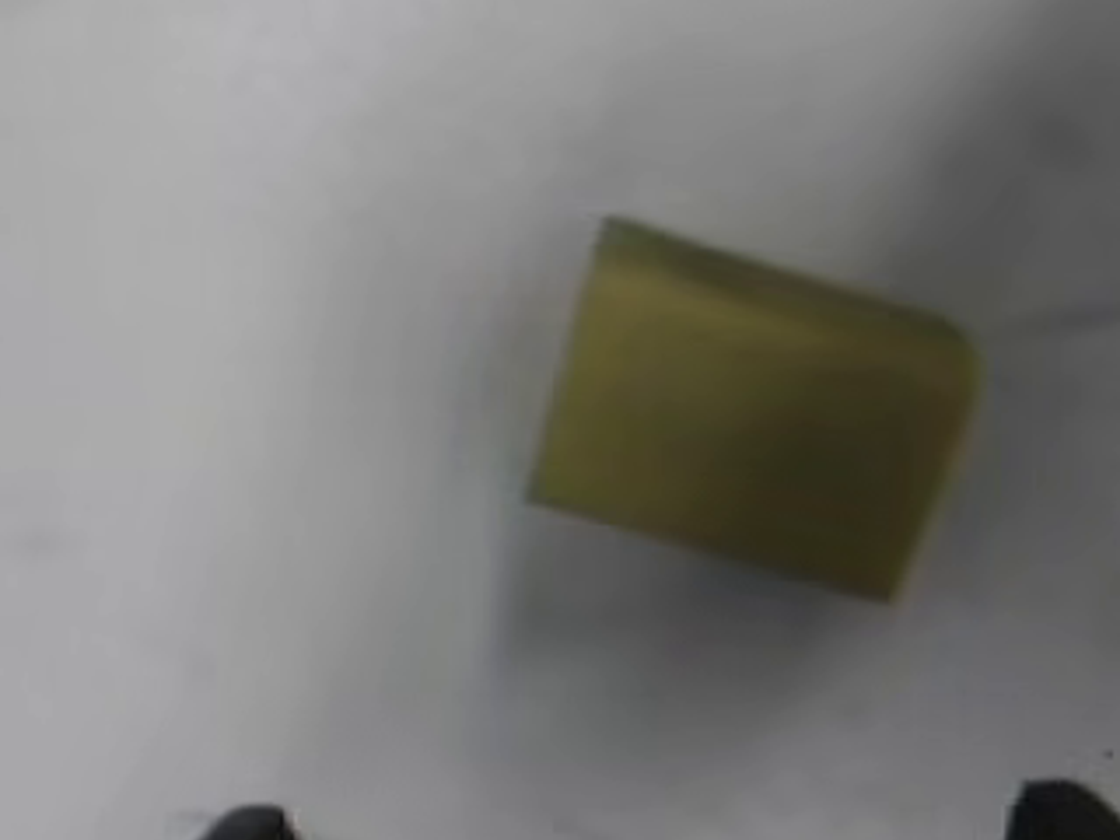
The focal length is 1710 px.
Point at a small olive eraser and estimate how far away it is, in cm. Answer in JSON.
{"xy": [771, 418], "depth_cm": 13.0}
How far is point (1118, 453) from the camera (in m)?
0.143
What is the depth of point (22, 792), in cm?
16.8
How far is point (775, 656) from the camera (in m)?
0.154
